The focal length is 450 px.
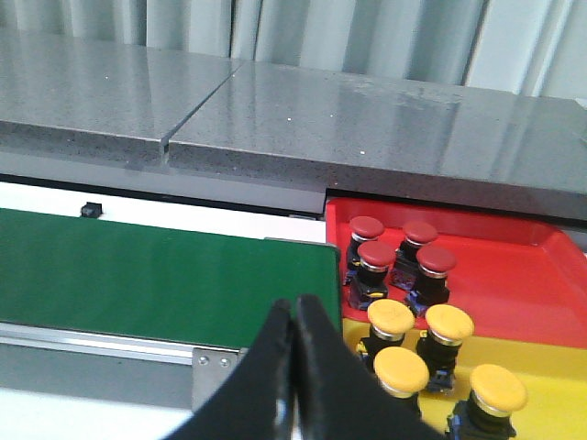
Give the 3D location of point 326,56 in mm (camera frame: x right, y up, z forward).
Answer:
(92, 394, 1168)

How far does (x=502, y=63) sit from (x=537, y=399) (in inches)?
36.97

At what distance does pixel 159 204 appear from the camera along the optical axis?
63.9 centimetres

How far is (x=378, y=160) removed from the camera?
0.612 m

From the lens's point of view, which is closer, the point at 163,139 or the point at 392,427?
the point at 392,427

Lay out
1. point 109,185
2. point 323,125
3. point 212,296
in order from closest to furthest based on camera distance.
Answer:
point 212,296 < point 109,185 < point 323,125

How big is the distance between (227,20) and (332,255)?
0.869 meters

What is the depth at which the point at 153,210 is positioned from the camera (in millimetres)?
625

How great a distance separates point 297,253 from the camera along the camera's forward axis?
1.451 feet

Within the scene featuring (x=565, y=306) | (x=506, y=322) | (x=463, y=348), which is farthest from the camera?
(x=565, y=306)

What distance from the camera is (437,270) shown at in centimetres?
43.4

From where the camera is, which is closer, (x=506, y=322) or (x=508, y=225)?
(x=506, y=322)

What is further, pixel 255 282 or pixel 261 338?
pixel 255 282

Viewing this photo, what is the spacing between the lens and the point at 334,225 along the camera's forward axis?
57.5 centimetres

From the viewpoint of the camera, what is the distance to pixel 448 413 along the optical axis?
377 mm

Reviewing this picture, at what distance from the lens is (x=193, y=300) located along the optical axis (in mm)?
370

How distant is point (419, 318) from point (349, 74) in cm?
80.3

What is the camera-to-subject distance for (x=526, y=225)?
2.043 feet

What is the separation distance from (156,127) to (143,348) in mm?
378

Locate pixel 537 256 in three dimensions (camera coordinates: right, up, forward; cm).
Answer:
(33.3, -6.3, 61.3)

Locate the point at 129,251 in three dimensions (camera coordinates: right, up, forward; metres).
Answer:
(-0.148, -0.039, 0.418)

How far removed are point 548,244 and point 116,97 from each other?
0.684m

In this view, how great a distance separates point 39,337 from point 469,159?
57.0 cm
